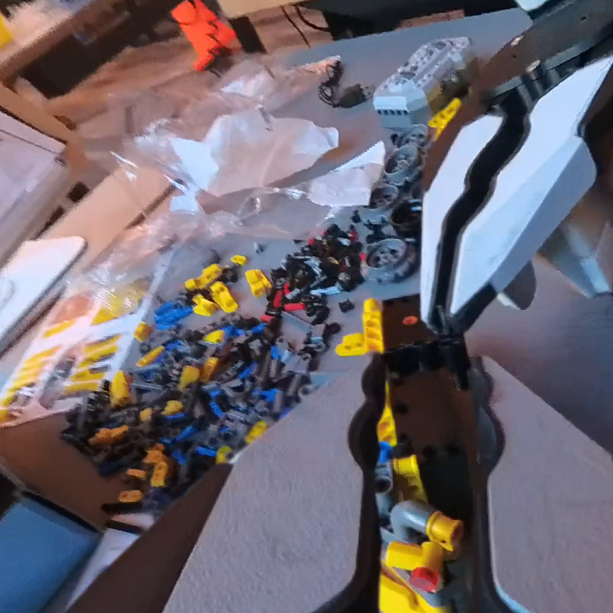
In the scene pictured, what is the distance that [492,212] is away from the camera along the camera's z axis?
15.4 centimetres

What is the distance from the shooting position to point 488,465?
0.092 meters

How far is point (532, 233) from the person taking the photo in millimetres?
149

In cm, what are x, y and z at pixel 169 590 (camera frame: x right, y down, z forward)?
(-1.8, 3.9, 7.2)

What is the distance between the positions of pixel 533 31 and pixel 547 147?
97 mm

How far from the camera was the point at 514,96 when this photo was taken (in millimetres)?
208

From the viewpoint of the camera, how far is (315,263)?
41.0cm

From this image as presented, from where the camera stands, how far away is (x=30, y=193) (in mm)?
598

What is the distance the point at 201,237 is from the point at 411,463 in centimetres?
40.6

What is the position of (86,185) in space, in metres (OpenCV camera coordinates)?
(-0.319, -0.171, 0.991)

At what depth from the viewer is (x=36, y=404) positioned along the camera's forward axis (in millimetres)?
477

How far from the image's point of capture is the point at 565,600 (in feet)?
0.191

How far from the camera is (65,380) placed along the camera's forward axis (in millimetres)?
481

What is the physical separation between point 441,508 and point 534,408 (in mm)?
68

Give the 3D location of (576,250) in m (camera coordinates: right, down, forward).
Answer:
(0.089, -0.018, 0.166)
